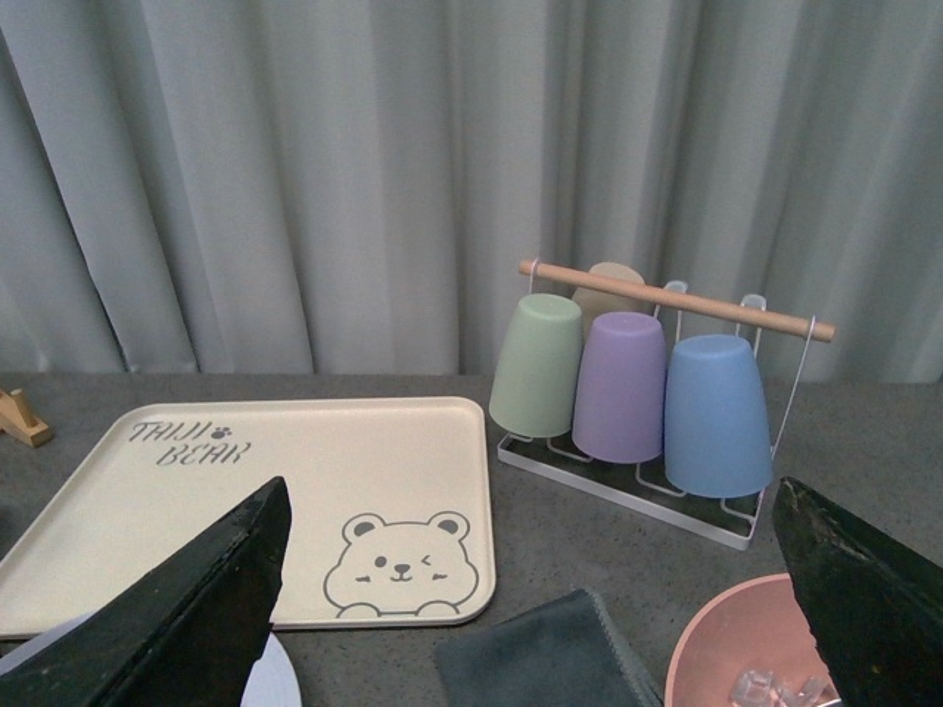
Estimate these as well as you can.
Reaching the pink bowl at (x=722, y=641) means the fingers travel 127 millimetres to the right, 219 millimetres down and 121 millimetres forward.
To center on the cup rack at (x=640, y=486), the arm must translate right.
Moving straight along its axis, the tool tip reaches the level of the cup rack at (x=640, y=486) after 311 millimetres.
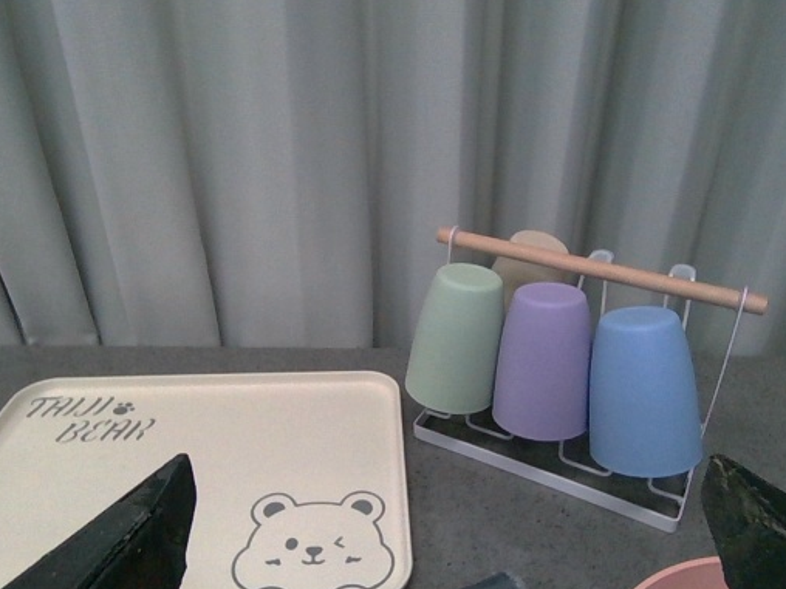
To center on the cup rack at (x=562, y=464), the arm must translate right.
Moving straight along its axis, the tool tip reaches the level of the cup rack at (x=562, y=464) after 313 millimetres.
